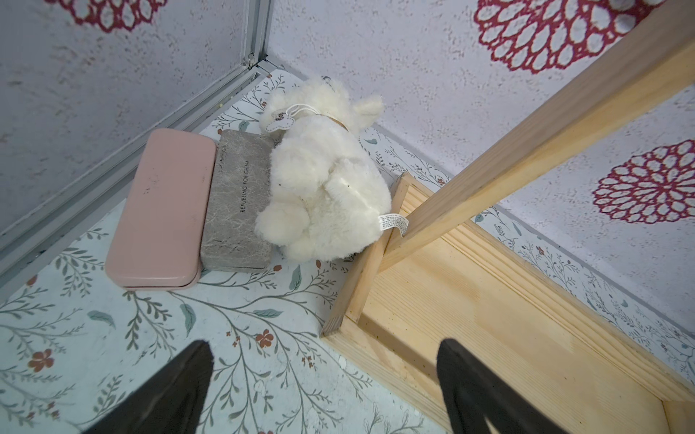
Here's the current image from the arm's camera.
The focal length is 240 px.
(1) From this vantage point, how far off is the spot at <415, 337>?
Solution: approx. 11.4 inches
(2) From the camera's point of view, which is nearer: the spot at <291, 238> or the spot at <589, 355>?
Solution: the spot at <291, 238>
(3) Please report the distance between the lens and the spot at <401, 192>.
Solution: approx. 13.2 inches
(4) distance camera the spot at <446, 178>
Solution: approx. 18.9 inches
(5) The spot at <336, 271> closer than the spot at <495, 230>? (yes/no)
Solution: yes
